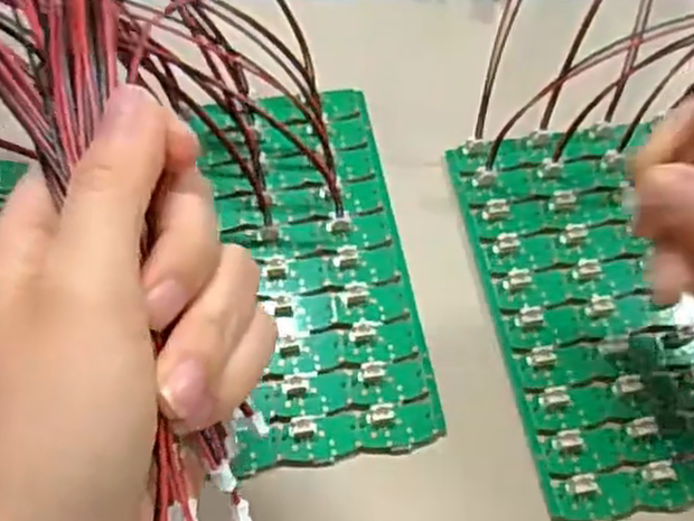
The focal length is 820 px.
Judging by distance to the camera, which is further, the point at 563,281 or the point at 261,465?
the point at 563,281

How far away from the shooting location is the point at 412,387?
320 mm

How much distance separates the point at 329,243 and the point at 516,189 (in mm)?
89

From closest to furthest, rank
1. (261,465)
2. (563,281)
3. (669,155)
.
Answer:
(669,155) < (261,465) < (563,281)

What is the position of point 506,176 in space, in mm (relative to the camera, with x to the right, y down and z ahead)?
(71, -37, 371)

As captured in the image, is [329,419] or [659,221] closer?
[659,221]

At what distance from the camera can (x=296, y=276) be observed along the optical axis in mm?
337

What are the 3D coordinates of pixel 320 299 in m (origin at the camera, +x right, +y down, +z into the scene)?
(-0.011, 0.016, 0.333)

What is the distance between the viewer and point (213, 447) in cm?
21.6

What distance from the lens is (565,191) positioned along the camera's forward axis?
36.1cm

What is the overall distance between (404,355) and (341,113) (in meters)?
0.119

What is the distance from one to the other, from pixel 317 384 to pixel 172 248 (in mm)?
130

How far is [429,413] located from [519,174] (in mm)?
121

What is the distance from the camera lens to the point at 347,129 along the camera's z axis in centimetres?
37.2

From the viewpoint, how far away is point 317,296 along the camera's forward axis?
1.096 ft

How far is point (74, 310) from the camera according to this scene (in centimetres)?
17.7

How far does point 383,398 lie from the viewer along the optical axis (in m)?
0.316

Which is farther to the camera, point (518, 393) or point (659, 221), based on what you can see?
point (518, 393)

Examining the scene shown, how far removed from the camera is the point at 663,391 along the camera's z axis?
0.326 m

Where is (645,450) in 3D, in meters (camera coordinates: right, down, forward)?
(0.114, 0.073, 0.317)

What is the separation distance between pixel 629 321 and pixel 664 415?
0.128ft

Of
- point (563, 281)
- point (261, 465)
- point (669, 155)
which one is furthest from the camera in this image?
point (563, 281)

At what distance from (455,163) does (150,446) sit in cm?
22.2
